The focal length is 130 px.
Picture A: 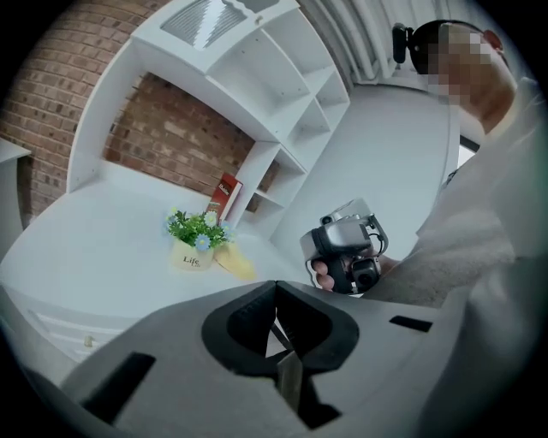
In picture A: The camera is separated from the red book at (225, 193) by 60.0 centimetres.
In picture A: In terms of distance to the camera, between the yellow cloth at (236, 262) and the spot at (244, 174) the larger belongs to the spot at (244, 174).
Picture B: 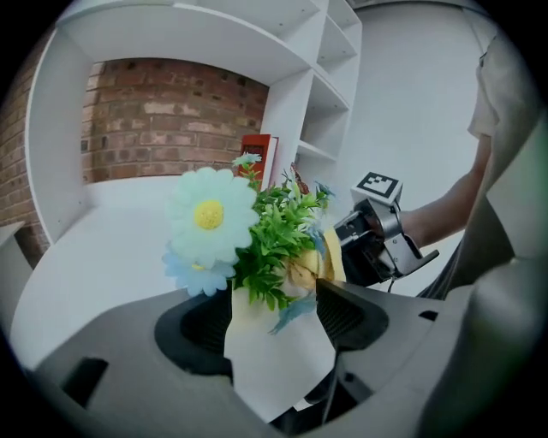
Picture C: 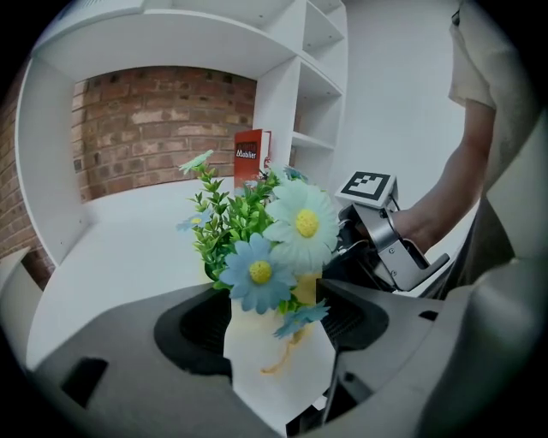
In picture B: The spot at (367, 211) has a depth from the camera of 15.0 centimetres.
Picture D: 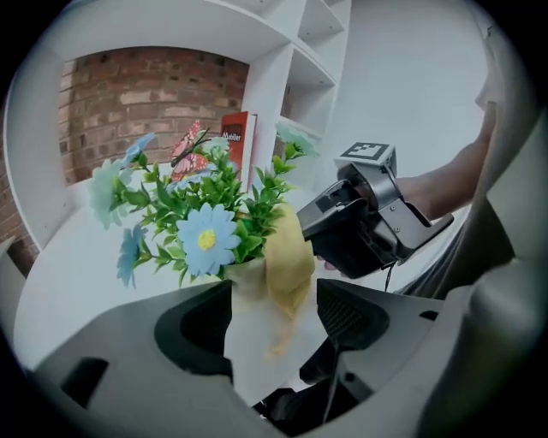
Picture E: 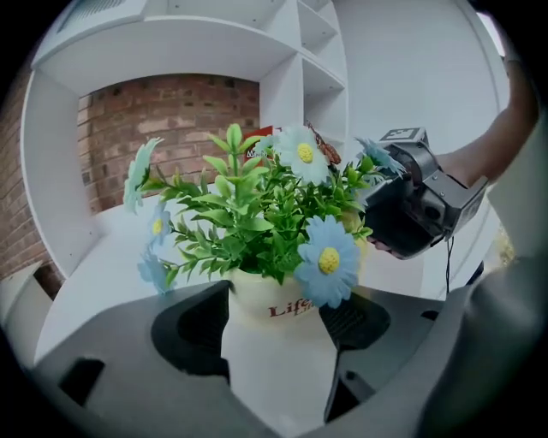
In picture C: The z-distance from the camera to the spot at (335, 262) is 13.2 centimetres.
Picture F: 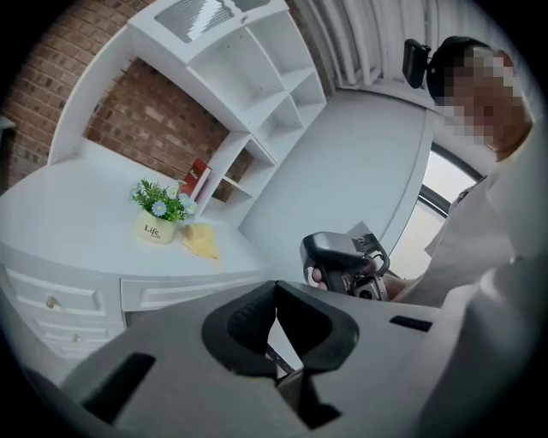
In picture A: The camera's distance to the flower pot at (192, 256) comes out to 29.2 centimetres.
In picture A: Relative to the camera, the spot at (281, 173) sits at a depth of 89.4 centimetres.
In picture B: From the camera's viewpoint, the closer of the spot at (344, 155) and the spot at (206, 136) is the spot at (206, 136).
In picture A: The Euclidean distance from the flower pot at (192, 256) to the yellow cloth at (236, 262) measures 16.9 centimetres.
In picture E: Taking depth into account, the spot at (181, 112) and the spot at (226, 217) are 58.1 centimetres apart.
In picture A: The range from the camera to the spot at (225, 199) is 60.0 centimetres.
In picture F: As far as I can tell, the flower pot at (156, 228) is 28.2 centimetres from the camera.
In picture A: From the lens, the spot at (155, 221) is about 37.5 centimetres away.
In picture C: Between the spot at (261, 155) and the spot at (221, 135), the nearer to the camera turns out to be the spot at (261, 155).
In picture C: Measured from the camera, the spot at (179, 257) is 22.0 centimetres away.
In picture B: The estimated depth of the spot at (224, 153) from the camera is 52.7 centimetres.
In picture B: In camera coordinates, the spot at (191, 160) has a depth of 46.0 centimetres.
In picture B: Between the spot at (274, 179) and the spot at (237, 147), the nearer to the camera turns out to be the spot at (274, 179).
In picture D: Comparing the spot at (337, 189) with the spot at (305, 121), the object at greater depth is the spot at (305, 121).
